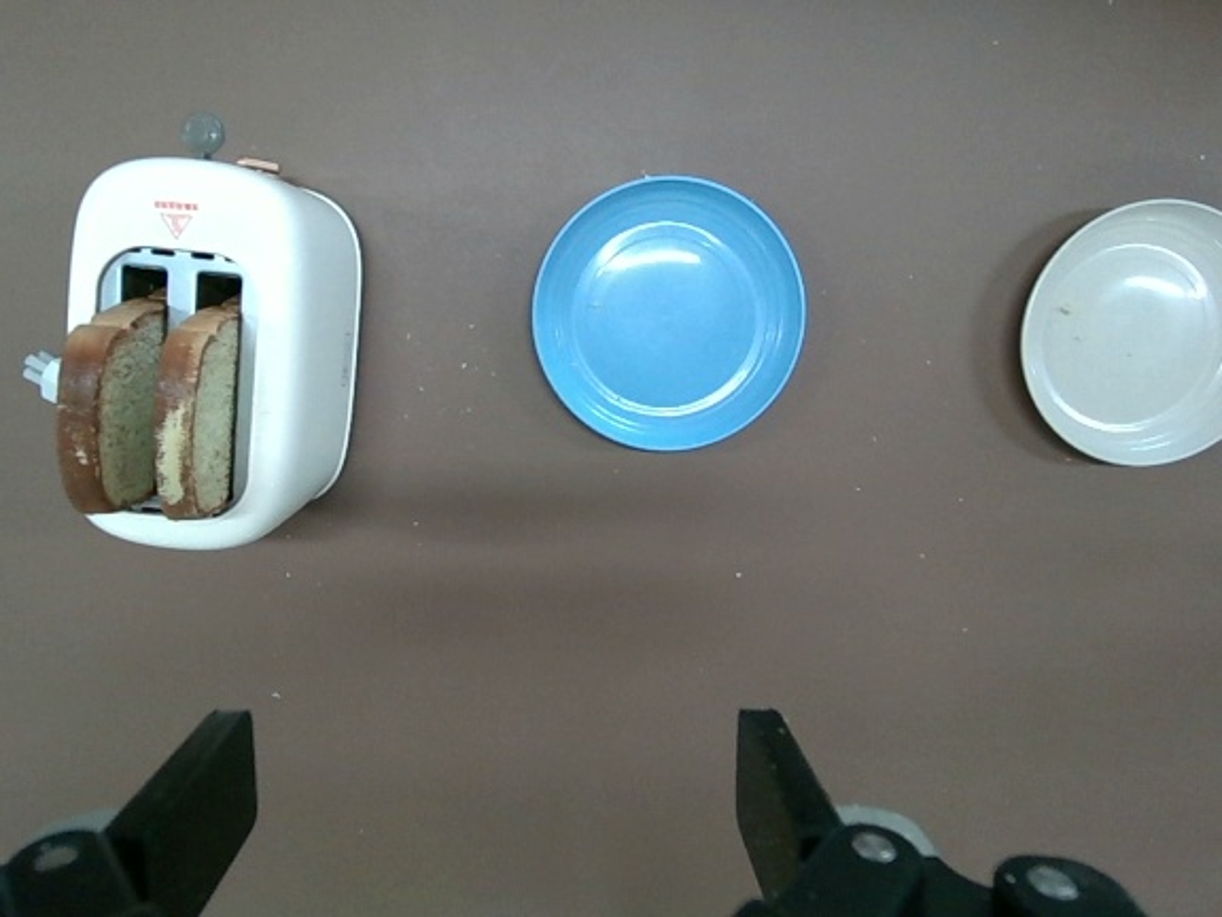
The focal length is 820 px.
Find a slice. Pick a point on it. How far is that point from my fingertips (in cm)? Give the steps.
Where the fingertips would meet: pixel (498, 727), depth ≈ 16.4 cm
Slice: pixel (107, 381), depth ≈ 39.7 cm
Ahead = object depth − fingertip depth = 39.7 − 16.4 = 23.3 cm
Right of the fingertips ≈ -20.5 cm
Down from the fingertips ≈ -8.0 cm
Straight-line distance = √(ahead² + right² + down²) = √(23.3² + (-20.5)² + (-8.0)²) = 32.0 cm
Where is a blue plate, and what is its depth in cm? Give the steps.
Location: (667, 291)
Opposite edges: (533, 313), (805, 313)
Size in the image = 805 − 533 = 272 px
Physical size ≈ 19.7 cm
Depth = focal length × physical size / size in the image = 820 × 19.7 / 272 = 59.4 cm
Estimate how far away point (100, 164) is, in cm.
59.6
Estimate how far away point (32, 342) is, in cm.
61.3
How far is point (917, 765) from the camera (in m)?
0.675
